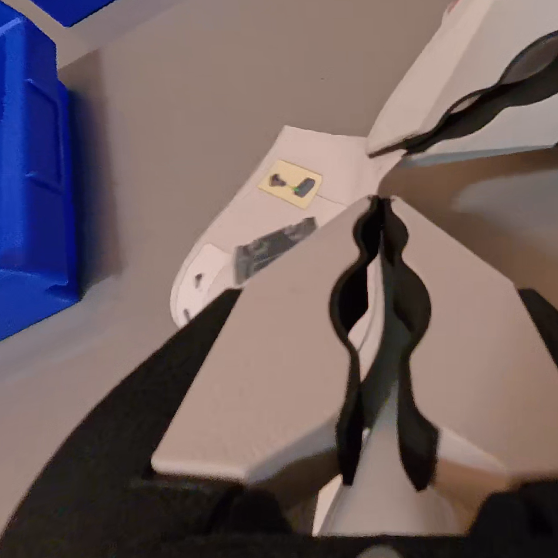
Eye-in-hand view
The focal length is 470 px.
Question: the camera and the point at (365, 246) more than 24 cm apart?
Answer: no

